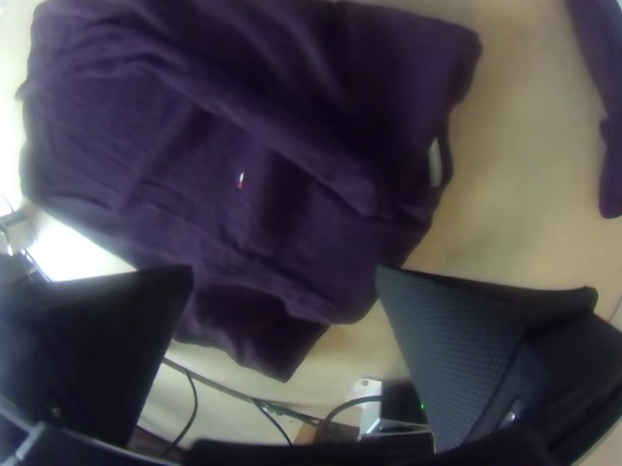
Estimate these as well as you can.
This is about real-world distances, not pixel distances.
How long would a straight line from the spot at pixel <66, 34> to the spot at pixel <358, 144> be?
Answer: 0.395 m
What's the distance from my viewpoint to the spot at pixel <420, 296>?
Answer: 0.081 m
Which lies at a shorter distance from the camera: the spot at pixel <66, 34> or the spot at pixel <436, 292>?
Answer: The spot at pixel <436, 292>
